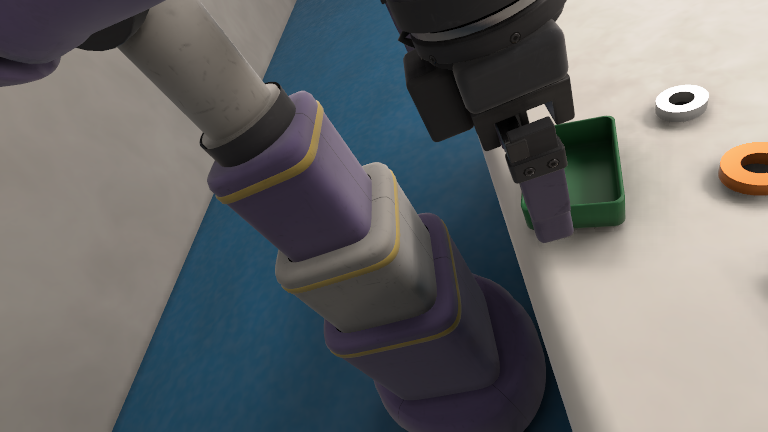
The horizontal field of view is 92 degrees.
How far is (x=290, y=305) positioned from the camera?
4.956 ft

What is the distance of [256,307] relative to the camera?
1597mm

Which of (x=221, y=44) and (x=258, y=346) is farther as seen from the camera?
(x=258, y=346)

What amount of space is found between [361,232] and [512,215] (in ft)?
0.69

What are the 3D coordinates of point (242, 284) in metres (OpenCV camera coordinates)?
(-0.660, 0.320, 1.740)

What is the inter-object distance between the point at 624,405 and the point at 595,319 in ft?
0.20

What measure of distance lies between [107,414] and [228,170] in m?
1.70

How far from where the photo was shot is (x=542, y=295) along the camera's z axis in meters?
0.32

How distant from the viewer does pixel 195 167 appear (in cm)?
242.2

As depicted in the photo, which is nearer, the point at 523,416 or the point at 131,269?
the point at 523,416

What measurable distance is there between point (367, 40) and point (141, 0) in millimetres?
3126

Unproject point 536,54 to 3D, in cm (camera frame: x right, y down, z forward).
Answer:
(5.4, -5.7, 13.3)

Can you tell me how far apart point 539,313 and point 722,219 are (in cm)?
15.4

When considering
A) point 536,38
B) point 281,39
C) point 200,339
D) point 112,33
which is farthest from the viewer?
point 281,39

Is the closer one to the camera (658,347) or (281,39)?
(658,347)

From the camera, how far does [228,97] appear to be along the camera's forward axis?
39.5cm

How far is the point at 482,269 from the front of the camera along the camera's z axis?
121.2 centimetres

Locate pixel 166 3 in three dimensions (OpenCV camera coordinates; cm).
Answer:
(-19.7, -19.2, 33.7)

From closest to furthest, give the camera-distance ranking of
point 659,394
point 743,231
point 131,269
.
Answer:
point 659,394 < point 743,231 < point 131,269

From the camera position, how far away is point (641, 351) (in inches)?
10.16

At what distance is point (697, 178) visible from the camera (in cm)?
31.5

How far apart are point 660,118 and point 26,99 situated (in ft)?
7.47

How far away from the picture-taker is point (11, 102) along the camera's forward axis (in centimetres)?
158.1
